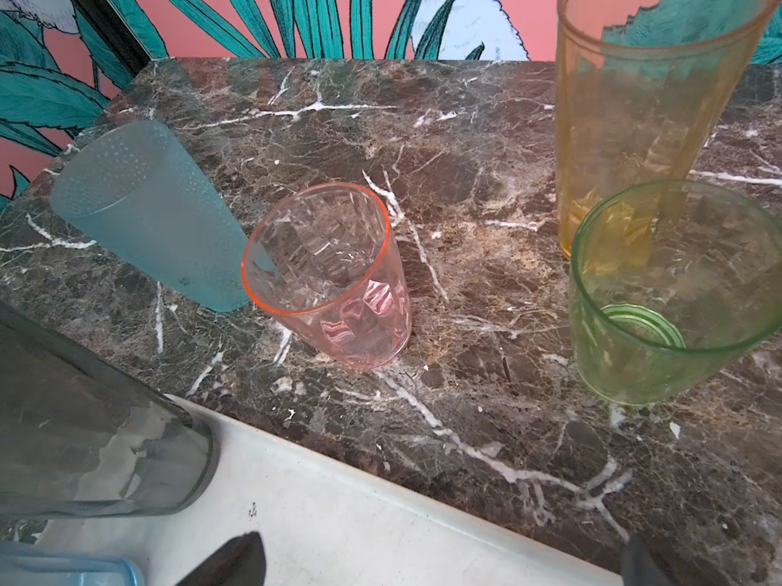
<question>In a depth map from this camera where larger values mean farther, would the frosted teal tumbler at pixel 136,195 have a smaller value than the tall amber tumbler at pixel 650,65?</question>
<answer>no</answer>
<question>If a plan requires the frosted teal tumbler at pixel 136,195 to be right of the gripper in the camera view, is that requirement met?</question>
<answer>no</answer>
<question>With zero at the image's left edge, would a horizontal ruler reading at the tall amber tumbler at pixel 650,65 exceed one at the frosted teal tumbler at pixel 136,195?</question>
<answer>yes</answer>
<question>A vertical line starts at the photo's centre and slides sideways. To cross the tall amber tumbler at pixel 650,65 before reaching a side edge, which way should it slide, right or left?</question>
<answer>right</answer>
